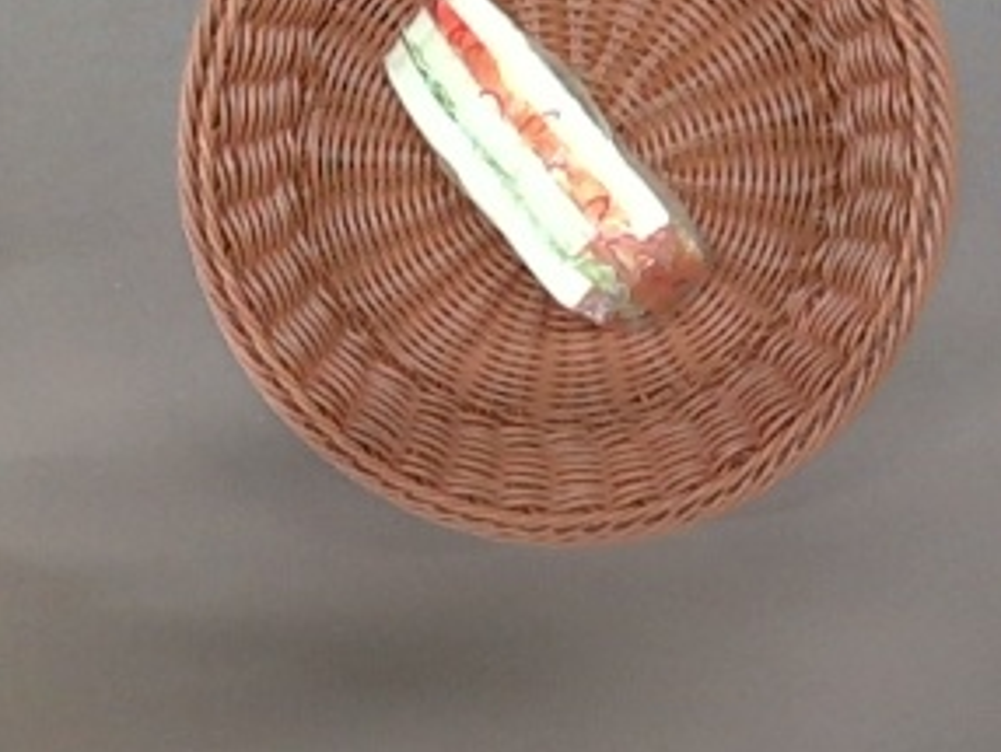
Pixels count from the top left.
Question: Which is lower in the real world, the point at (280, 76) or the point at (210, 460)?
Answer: the point at (210, 460)

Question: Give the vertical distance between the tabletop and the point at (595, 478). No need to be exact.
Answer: 37 mm

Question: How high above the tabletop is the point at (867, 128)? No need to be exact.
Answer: 33 mm

